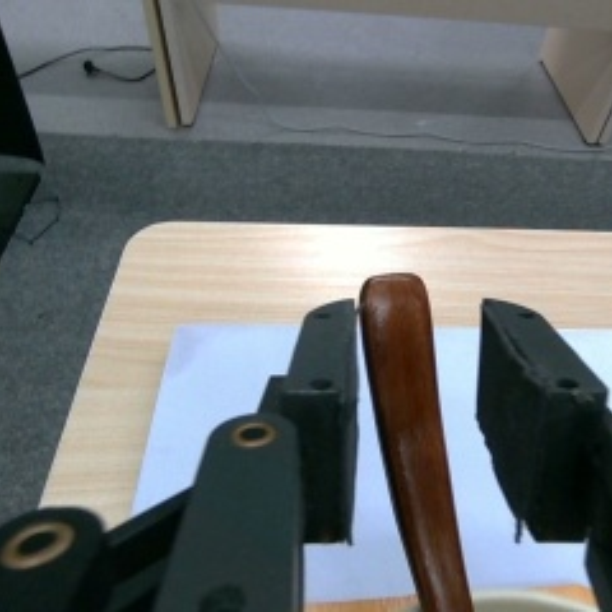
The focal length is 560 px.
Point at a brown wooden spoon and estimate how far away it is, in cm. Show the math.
Location: (396, 312)
Opposite edges: (383, 449), (441, 441)
Size in pixels = √((441 − 383)² + (449 − 441)²) = 59 px
True size ≈ 1.1 cm
Distance from the camera = focal length × true size / size in pixels = 560 × 1.1 / 59 = 10.4 cm
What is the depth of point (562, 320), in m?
0.298
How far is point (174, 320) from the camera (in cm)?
27.8
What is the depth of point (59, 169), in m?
1.349
